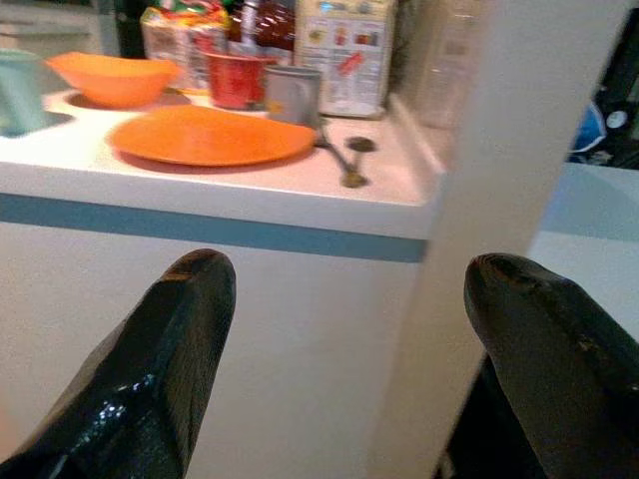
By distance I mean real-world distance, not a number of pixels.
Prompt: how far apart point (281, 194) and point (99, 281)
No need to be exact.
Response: Approx. 25 centimetres.

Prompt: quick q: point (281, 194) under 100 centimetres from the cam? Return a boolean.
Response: True

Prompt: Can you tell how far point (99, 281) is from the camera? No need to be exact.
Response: Approx. 46 centimetres.

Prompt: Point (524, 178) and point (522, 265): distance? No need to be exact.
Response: Approx. 30 centimetres.

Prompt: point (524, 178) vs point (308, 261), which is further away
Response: Point (308, 261).

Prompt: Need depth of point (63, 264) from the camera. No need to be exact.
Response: Approx. 45 centimetres.

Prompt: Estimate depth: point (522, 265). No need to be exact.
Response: Approx. 9 centimetres.

